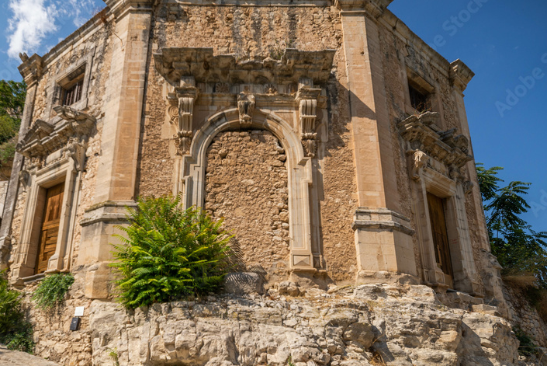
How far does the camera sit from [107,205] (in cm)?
835

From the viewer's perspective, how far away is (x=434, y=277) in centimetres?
972

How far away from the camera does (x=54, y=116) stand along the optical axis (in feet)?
37.4

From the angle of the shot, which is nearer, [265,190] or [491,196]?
[265,190]

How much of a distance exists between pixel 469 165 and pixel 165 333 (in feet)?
34.6

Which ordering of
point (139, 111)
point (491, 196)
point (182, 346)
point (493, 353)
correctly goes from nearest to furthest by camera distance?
1. point (182, 346)
2. point (493, 353)
3. point (139, 111)
4. point (491, 196)

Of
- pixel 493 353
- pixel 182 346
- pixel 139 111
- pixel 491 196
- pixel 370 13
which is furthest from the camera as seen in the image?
pixel 491 196

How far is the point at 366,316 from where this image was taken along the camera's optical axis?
7154 millimetres

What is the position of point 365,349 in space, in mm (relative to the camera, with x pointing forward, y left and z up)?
(6927, -1438, -2627)

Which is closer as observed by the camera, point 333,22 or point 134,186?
point 134,186

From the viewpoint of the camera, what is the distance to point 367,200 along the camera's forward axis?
29.9ft

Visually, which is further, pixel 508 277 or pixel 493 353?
pixel 508 277

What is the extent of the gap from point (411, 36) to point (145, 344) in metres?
10.9

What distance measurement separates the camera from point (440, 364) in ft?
23.0

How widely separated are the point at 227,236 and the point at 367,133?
3.88 m

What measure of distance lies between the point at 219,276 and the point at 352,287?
2.61 meters

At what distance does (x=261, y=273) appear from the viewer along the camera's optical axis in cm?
822

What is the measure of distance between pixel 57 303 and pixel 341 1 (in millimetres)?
9439

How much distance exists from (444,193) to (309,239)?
5072 millimetres

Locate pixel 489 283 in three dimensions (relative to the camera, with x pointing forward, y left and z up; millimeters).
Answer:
(11773, -5584, -2612)

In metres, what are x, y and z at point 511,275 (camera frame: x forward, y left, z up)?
(12.68, -6.59, -2.58)

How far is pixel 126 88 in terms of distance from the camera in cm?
944

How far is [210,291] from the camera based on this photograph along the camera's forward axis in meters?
7.28
